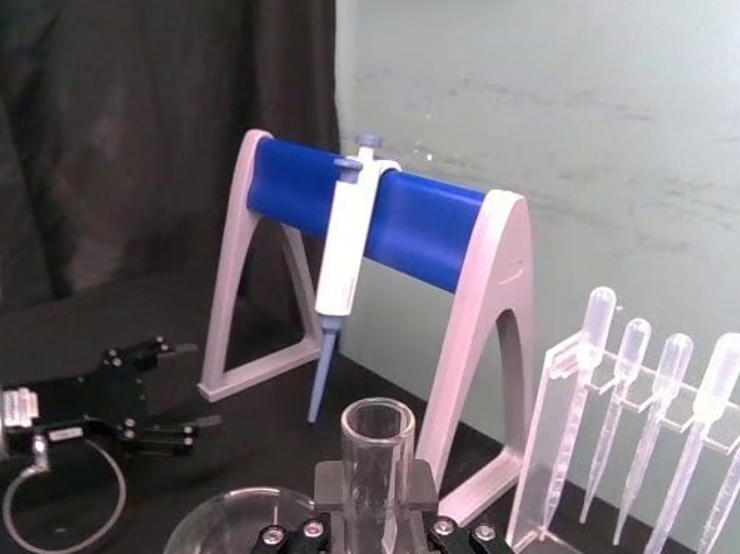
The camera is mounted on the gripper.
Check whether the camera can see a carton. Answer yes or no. No.
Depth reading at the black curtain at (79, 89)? Somewhere near 29 inches.
